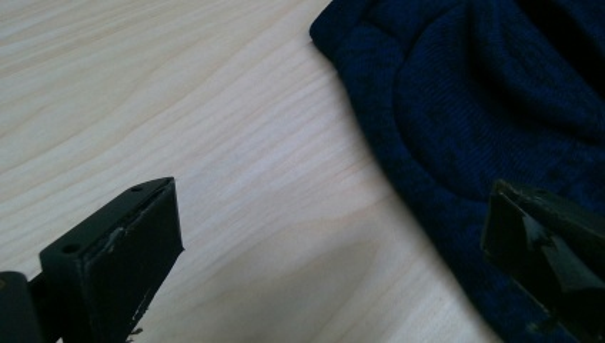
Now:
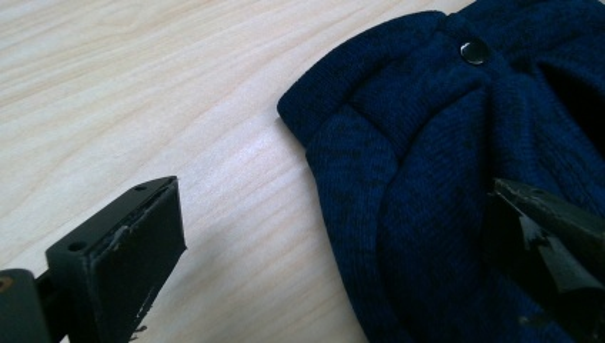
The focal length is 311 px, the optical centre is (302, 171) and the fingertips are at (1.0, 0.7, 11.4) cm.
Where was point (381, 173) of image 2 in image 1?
[392, 59]
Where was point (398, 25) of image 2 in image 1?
out of view
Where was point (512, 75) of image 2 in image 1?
out of view
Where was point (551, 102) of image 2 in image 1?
[516, 10]
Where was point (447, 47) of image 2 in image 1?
out of view
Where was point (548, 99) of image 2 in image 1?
[513, 8]
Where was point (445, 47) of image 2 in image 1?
out of view
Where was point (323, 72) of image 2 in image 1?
out of view
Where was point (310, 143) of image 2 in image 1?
[337, 50]
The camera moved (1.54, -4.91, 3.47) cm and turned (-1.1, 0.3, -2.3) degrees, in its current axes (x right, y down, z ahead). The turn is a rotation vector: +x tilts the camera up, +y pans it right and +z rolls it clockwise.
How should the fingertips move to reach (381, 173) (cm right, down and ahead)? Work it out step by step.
Same point in image 1: (392, 59)
Lens distortion: small
Corrected for the turn = (392, 59) rotated by (1.1, -0.3, 2.3) degrees = (395, 56)
Parallax in y = 56 - 173 = -117 px
Pixels from centre = 56 - 171 = -115 px
Depth = (focal length * move down - pixels from centre * move ahead) / parallax = (311 * (-4.91) - (-115) * 3.47) / (-117) = (-1527.01 - (-399.05)) / (-117) = -1127.96 / (-117) = 9.6 cm
Right of the camera = (x - centre x) * depth / focal length = (381 - 302) * 9.6 / 311 = 2.4 cm
Down from the camera = (y - centre y) * depth / focal length = (173 - 171) * 9.6 / 311 = 0.1 cm
Offset = (right, down, depth) - fingertips = (2.4, 0.1, 9.6) - (1.0, 0.7, 11.4) = (1.4, -0.6, -1.8) cm
Would closing now pinch that exact spot? maybe
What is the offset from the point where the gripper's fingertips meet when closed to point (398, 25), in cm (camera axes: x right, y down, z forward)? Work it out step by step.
Same point in image 1: out of view, so can't triangulate
Depth by eye ~ 12.2 cm
Right of the camera = (x - centre x) * depth / focal length = (398 - 302) * 12.2 / 311 = 3.8 cm
Down from the camera = (y - centre y) * depth / focal length = (25 - 171) * 12.2 / 311 = -5.7 cm
Offset = (right, down, depth) - fingertips = (3.8, -5.7, 12.2) - (1.0, 0.7, 11.4) = (2.8, -6.4, 0.8) cm
Would closing now pinch that exact spot? no
